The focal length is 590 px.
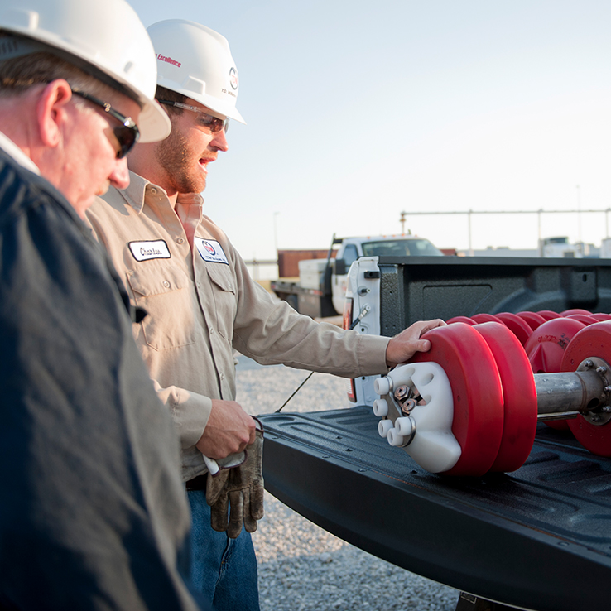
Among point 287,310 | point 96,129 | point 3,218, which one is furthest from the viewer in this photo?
point 287,310

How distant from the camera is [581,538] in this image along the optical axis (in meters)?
1.70

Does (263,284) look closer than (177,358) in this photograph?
No

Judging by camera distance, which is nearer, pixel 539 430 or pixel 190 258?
pixel 190 258

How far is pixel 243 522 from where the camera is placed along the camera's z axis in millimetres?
2373

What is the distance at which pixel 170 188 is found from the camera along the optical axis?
2.37 metres

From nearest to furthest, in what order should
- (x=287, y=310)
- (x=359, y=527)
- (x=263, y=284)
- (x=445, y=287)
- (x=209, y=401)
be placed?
(x=209, y=401) → (x=359, y=527) → (x=287, y=310) → (x=445, y=287) → (x=263, y=284)

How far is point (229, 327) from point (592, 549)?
58.5 inches

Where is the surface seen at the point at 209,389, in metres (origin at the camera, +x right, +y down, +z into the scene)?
(-0.35, 0.31, 2.17)

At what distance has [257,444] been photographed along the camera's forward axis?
2.21 metres

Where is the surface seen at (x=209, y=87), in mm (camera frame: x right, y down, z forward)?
(-407, -920, 2498)

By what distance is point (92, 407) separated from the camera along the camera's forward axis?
2.52 feet

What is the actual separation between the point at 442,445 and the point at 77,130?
1.56 m

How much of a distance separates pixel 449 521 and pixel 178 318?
1.14 meters

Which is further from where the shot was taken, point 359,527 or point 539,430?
point 539,430

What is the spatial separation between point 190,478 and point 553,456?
1580mm

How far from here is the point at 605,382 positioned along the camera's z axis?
243cm

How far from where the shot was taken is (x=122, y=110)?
1.16 meters

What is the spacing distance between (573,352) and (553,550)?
4.01 ft

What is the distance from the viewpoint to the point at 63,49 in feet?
3.46

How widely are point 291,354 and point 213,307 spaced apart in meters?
0.48

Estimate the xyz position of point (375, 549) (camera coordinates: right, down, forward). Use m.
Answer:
(0.26, 0.89, 2.17)

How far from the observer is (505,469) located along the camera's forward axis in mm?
2207
